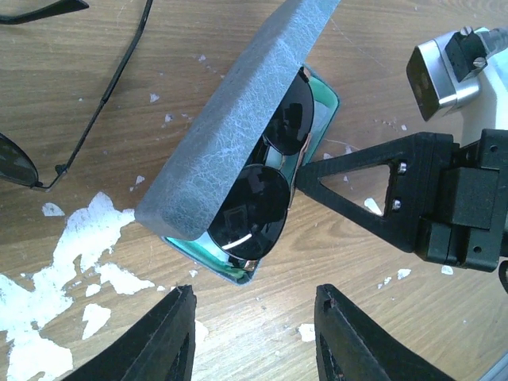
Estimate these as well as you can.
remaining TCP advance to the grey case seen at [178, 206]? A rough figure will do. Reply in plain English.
About 27 mm, forward only.

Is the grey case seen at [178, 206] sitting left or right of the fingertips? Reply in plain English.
My answer: left.

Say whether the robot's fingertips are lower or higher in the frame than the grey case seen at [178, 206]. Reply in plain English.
The robot's fingertips are lower in the frame.

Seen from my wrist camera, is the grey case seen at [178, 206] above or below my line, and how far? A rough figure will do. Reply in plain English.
The grey case seen at [178, 206] is 20 mm up.

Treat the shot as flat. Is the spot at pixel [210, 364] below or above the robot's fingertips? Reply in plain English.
In the shot, the spot at pixel [210, 364] is below the robot's fingertips.

